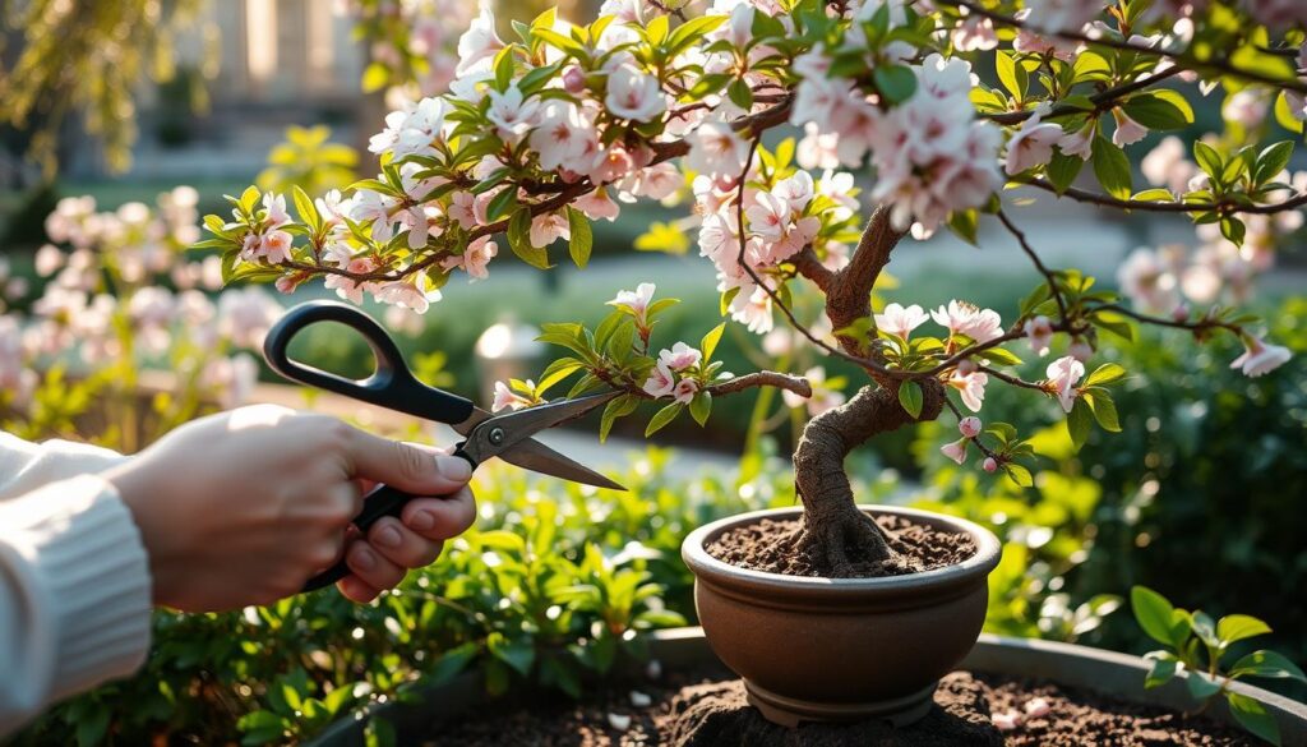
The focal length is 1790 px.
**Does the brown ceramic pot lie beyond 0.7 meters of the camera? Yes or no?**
Yes.

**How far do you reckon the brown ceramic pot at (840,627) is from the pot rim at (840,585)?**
About 0.025 meters.

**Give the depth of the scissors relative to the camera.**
About 0.873 meters.

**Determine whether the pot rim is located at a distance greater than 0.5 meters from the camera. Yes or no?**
Yes.

